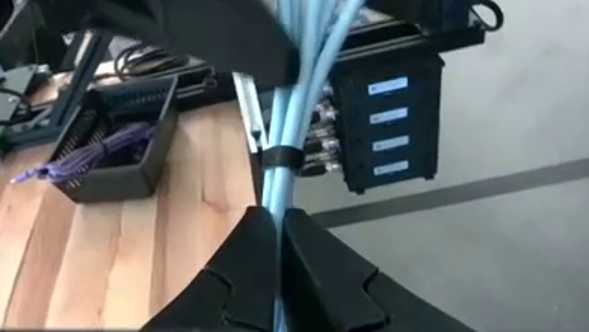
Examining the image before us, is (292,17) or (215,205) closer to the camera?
(292,17)

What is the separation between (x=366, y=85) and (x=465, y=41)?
121 millimetres

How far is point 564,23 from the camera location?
7.730 ft

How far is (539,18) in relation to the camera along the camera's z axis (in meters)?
2.421

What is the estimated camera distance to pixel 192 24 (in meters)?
0.114

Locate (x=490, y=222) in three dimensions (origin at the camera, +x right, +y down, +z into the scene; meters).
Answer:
(0.567, 0.166, 1.529)

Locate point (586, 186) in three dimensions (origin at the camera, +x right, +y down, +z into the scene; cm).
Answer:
(87.0, 6.0, 159.3)

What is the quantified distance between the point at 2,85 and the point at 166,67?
233mm

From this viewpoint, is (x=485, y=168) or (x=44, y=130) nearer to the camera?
(x=44, y=130)

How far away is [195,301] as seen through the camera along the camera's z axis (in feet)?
0.214

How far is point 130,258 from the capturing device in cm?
42.1

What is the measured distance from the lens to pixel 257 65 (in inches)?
4.27

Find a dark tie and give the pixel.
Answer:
(271,154)

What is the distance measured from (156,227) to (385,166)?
0.338m

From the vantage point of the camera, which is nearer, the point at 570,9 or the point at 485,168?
the point at 485,168

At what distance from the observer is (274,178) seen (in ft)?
0.349

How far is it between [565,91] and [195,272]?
6.372 ft

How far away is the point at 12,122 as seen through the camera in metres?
0.585
